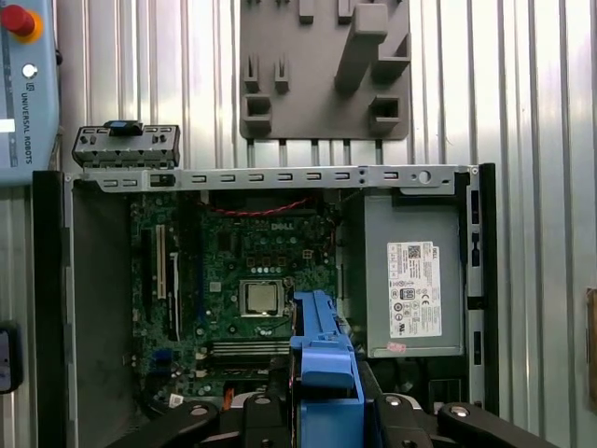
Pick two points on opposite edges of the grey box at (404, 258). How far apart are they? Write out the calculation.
True size ≈ 12.2 cm
Edge pixels: (404, 205), (404, 356)
Size in pixels = 356 - 205 = 151 px
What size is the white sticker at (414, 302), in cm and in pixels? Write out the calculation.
True size ≈ 7.7 cm
Edge pixels: (413, 242), (416, 337)
Size in pixels = sqrt((416 - 413)^2 + (337 - 242)^2) = 95 px
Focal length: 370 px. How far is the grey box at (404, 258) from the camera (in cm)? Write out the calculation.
Distance from the camera = focal length * true size / size in pixels = 370 * 12.2 / 151 = 29.9 cm
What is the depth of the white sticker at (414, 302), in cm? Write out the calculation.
Distance from the camera = focal length * true size / size in pixels = 370 * 7.7 / 95 = 30.0 cm
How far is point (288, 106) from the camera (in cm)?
44.8
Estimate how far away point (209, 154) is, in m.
0.453
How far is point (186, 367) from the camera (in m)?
0.433
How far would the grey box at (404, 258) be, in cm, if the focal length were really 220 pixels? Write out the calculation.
Distance from the camera = focal length * true size / size in pixels = 220 * 12.2 / 151 = 17.8 cm
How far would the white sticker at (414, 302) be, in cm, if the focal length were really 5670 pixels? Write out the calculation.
Distance from the camera = focal length * true size / size in pixels = 5670 * 7.7 / 95 = 459.6 cm
